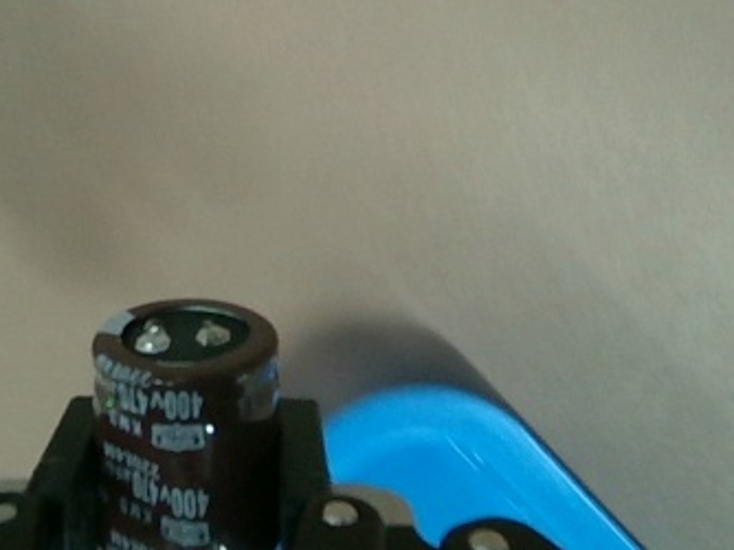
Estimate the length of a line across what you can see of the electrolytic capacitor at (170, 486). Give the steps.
Actual span: about 2.8 cm
Edge pixels: (102, 486), (277, 486)
Span in the image = 277 - 102 = 175 px
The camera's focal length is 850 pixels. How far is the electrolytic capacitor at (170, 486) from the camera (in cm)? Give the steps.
Depth = focal length * actual span / span in the image = 850 * 2.8 / 175 = 13.6 cm
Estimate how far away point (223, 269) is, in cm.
25.5
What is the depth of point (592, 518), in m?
0.227
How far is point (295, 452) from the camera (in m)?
0.139
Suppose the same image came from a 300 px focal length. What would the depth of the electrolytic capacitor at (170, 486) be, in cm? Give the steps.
Depth = focal length * actual span / span in the image = 300 * 2.8 / 175 = 4.8 cm
